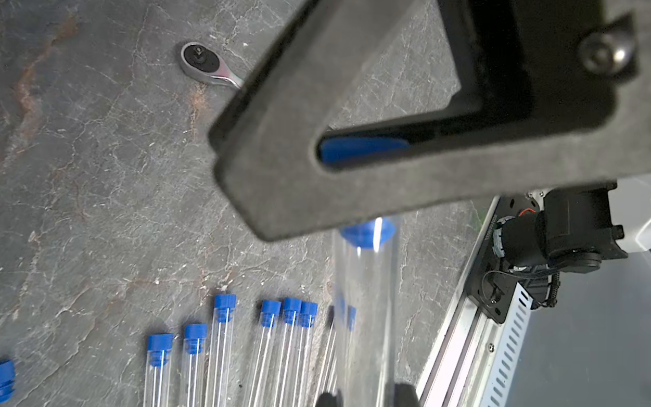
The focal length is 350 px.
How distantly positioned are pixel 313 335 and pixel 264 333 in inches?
1.75

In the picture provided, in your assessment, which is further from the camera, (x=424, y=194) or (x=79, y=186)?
(x=79, y=186)

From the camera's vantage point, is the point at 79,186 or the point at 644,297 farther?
the point at 644,297

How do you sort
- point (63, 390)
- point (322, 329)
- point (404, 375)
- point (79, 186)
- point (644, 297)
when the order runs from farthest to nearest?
point (644, 297) > point (404, 375) > point (322, 329) > point (79, 186) > point (63, 390)

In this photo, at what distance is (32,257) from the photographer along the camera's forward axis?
25.0 cm

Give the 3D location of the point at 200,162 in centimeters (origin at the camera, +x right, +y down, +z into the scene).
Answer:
(-10.4, -3.2, 31.1)

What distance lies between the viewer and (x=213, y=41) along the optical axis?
344mm

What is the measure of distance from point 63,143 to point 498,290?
0.451 metres

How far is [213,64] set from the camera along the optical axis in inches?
12.70

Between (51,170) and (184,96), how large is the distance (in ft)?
0.360

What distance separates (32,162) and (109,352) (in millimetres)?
133

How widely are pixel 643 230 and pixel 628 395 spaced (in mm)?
375

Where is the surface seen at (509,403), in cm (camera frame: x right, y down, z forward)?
(22.3, 22.6, 39.2)

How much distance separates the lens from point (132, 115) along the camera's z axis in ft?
0.979

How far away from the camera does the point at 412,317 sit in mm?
366

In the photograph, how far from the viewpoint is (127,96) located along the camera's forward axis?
0.985 ft

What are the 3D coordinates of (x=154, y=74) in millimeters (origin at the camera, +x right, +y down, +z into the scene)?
(-141, -100, 313)

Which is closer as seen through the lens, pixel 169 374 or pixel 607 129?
pixel 607 129

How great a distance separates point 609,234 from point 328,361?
300 mm

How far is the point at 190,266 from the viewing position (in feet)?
0.944

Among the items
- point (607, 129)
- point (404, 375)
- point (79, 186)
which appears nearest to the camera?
point (607, 129)

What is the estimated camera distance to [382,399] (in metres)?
0.081

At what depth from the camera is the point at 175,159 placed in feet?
0.996
